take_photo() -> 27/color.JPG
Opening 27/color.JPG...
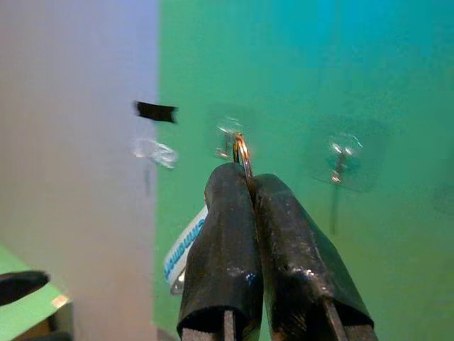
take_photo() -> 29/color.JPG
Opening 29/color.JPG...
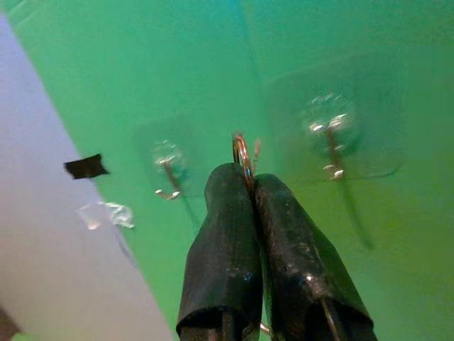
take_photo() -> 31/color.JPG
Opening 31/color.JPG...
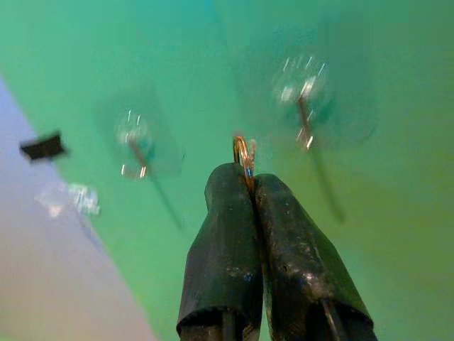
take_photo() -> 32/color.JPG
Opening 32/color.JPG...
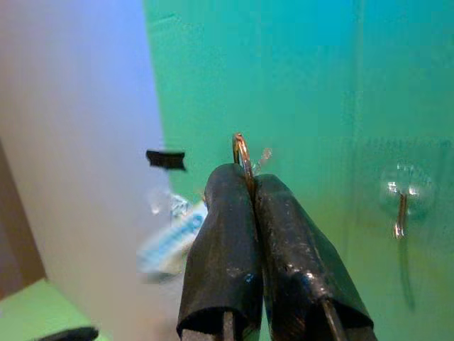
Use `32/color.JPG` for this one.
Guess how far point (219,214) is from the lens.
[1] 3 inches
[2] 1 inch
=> 1
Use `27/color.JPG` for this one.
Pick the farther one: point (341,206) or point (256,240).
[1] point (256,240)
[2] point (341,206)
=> 2
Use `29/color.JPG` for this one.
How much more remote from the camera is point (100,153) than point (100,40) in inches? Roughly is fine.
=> 2 inches.
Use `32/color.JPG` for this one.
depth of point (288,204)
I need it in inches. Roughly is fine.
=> 3 inches.
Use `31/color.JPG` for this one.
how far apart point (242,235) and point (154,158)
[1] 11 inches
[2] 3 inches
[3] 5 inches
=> 3
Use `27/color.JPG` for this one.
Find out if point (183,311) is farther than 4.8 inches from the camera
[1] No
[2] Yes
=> 1
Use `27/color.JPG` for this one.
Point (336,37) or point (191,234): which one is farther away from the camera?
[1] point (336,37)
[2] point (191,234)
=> 1
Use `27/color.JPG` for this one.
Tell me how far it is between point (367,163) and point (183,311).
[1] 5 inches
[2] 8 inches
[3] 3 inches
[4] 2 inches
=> 2
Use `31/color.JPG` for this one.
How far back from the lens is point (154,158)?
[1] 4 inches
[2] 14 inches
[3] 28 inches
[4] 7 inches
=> 4
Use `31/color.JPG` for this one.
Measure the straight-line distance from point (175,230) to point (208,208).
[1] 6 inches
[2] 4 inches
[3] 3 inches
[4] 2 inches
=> 1
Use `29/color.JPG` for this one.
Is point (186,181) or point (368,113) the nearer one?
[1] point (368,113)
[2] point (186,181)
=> 1
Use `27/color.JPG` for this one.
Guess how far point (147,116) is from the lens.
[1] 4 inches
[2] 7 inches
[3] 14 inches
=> 3
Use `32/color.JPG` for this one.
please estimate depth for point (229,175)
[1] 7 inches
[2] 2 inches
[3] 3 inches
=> 3
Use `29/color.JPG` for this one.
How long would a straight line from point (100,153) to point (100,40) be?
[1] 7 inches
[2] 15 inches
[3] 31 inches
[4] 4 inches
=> 4
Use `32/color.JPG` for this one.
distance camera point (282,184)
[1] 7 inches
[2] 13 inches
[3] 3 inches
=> 3
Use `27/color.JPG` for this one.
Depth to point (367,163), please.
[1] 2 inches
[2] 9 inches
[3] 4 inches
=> 2
